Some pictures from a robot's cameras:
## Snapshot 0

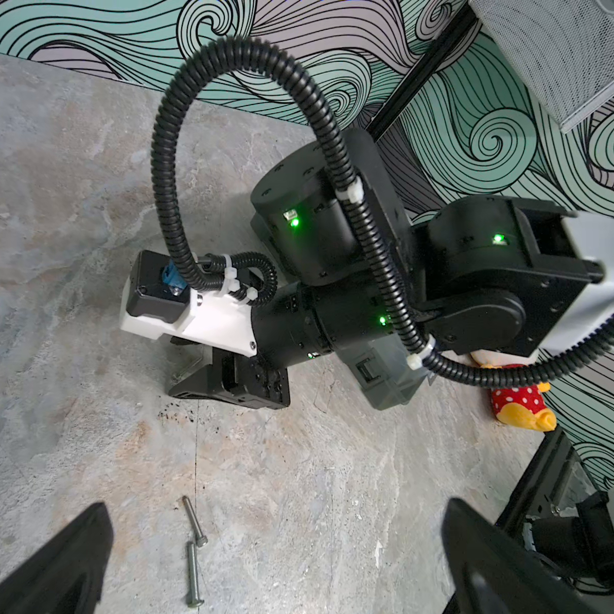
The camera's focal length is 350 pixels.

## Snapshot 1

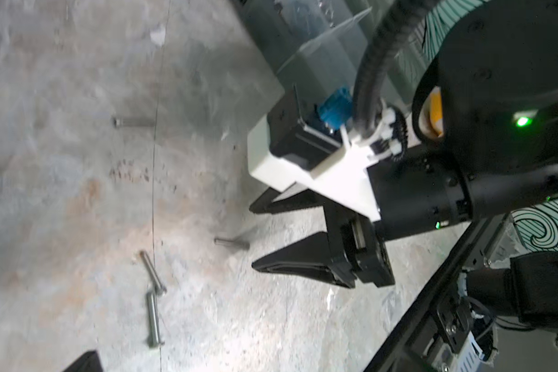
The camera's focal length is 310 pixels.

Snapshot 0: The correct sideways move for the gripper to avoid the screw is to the right.
